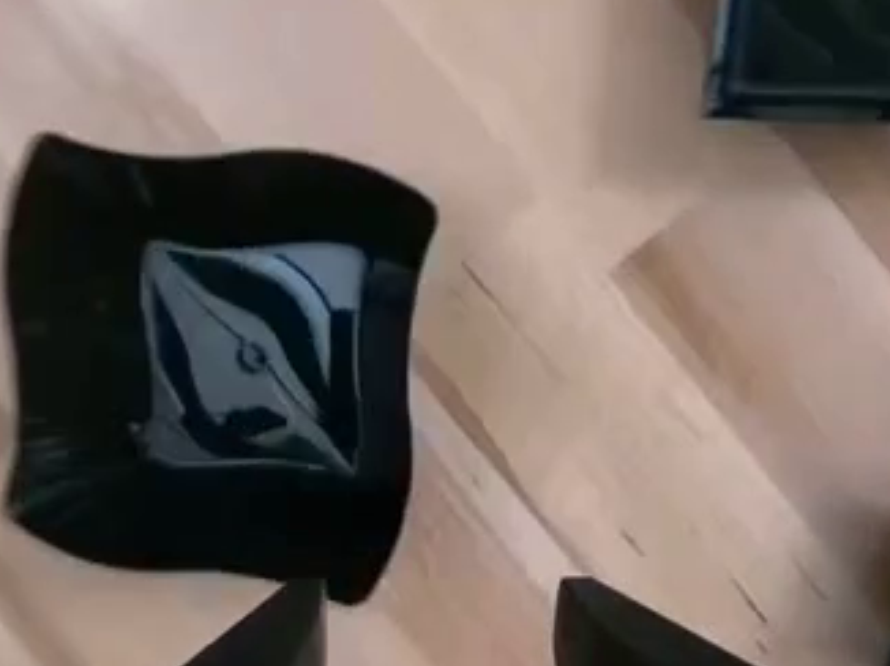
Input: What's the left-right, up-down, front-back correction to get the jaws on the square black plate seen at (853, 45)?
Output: right: 0.080 m; up: 0.071 m; forward: 0.086 m
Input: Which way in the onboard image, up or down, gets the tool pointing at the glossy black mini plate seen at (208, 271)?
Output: up
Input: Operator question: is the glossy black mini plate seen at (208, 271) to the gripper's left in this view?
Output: yes
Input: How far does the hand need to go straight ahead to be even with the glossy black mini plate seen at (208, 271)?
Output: 0.114 m
